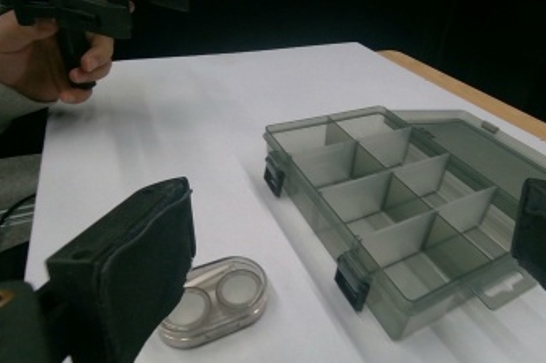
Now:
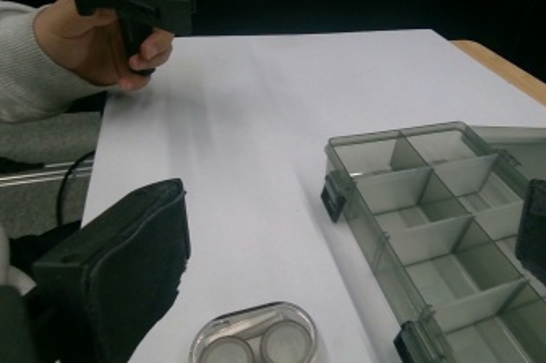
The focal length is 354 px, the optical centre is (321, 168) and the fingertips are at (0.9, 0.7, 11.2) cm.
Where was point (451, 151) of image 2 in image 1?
[377, 133]
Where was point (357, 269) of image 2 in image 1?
[300, 232]
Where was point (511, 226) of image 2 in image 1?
[428, 183]
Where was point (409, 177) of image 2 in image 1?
[338, 150]
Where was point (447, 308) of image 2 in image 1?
[372, 237]
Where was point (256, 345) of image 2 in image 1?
[213, 292]
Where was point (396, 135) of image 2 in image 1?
[326, 120]
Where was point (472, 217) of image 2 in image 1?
[391, 173]
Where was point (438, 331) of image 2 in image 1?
[367, 255]
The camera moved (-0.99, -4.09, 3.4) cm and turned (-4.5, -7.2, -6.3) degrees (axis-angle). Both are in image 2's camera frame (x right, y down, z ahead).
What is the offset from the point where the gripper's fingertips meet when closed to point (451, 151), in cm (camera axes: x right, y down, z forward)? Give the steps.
In image 1: (377, 133)
Lens distortion: small
Without the rotation = (377, 133) rotated by (4.5, 7.2, 6.3) degrees = (430, 112)
Parallax in y = 112 − 151 = -39 px
Pixels from centre = 112 − 168 = -56 px
Depth = (focal length × move down − pixels from centre × move ahead) / parallax = (354 × (-4.09) − (-56) × 3.4) / (-39) = (-1447.86 − (-190.4)) / (-39) = -1257.46 / (-39) = 32.2 cm
Right of the camera = (x − centre x) × depth / focal length = (451 − 321) × 32.2 / 354 = 11.8 cm
Down from the camera = (y − centre y) × depth / focal length = (151 − 168) × 32.2 / 354 = -1.5 cm
From the fingertips = (right, down, depth) − fingertips = (11.8, -1.5, 32.2) − (0.9, 0.7, 11.2) = (10.9, -2.2, 21.0) cm
If I closed now, would that point be between the fingertips? no
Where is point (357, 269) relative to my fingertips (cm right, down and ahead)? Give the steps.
In image 1: (300, 232)
Lens distortion: small
Without the rotation = (300, 232) rotated by (4.5, 7.2, 6.3) degrees = (339, 203)
Parallax in y = 203 − 269 = -66 px
Pixels from centre = 203 − 168 = 35 px
Depth = (focal length × move down − pixels from centre × move ahead) / parallax = (354 × (-4.09) − 35 × 3.4) / (-66) = (-1447.86 − 119) / (-66) = -1566.86 / (-66) = 23.7 cm
Right of the camera = (x − centre x) × depth / focal length = (357 − 321) × 23.7 / 354 = 2.4 cm
Down from the camera = (y − centre y) × depth / focal length = (269 − 168) × 23.7 / 354 = 6.8 cm
From the fingertips = (right, down, depth) − fingertips = (2.4, 6.8, 23.7) − (0.9, 0.7, 11.2) = (1.5, 6.1, 12.5) cm
If I closed now, would that point be between the fingertips? no
